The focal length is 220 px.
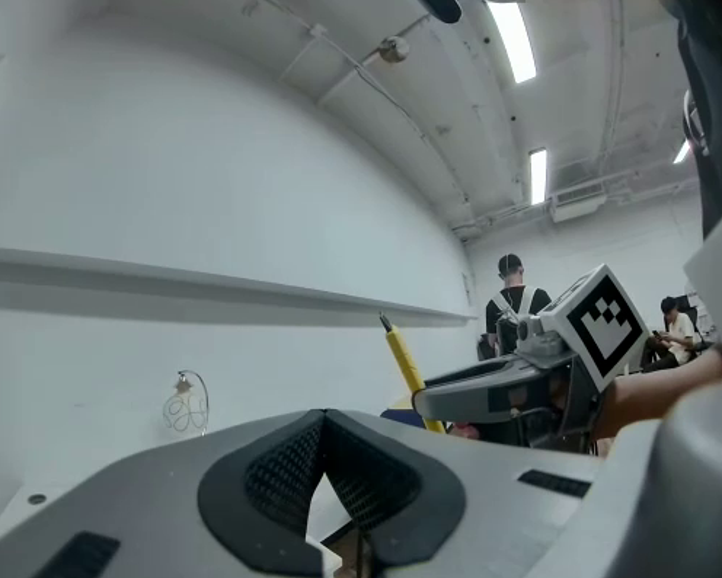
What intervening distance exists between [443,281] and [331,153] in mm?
1815

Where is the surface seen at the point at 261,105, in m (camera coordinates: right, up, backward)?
(-0.517, 1.060, -0.969)

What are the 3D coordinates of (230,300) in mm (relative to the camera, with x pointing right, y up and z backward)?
(-513, -42, -772)

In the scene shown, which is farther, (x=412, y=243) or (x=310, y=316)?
(x=412, y=243)

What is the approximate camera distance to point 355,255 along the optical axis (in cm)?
125.8

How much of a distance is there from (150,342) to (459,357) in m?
3.165

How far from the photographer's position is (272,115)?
3.346 feet

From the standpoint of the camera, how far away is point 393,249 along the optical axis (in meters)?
1.678

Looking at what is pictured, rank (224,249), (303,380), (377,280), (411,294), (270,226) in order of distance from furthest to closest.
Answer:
(411,294) → (377,280) → (303,380) → (270,226) → (224,249)

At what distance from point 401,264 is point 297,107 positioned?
1.360m

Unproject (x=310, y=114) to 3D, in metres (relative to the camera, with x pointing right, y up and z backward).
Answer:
(-0.313, 1.266, -1.334)

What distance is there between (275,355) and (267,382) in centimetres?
12.0

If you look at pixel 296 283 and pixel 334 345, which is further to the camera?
pixel 334 345

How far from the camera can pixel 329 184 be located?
49.08 inches

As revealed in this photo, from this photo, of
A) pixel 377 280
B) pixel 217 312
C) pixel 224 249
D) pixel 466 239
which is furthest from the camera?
pixel 466 239

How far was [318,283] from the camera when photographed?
963mm

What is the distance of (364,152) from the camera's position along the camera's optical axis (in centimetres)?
181.9

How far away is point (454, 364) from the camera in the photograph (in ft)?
8.628

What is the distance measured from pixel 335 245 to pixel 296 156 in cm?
54.7

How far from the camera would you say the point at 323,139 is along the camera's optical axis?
1358 millimetres

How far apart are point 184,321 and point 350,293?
764 millimetres

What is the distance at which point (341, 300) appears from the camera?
1.216 metres

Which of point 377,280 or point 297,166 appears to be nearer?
point 297,166
